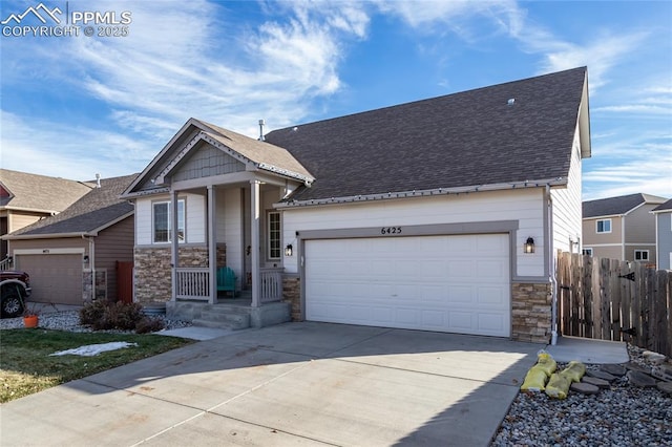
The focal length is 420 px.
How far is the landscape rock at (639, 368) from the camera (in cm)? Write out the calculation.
Opposite edges: (625, 366), (650, 371)
True size ≈ 38.5 cm
Apparent size = √((650 − 625)² + (371 − 366)²) = 25 px
Distance = focal length × true size / apparent size = 420 × 38.5 / 25 = 646.8 cm
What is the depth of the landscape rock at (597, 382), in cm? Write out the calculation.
Opposite edges: (582, 377), (609, 386)
True size ≈ 38.5 cm
Apparent size = √((609 − 582)² + (386 − 377)²) = 28 px
Distance = focal length × true size / apparent size = 420 × 38.5 / 28 = 577.5 cm
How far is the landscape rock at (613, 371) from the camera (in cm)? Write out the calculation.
Opposite edges: (599, 366), (626, 372)
True size ≈ 40.3 cm
Apparent size = √((626 − 599)² + (372 − 366)²) = 28 px
Distance = focal length × true size / apparent size = 420 × 40.3 / 28 = 604.5 cm
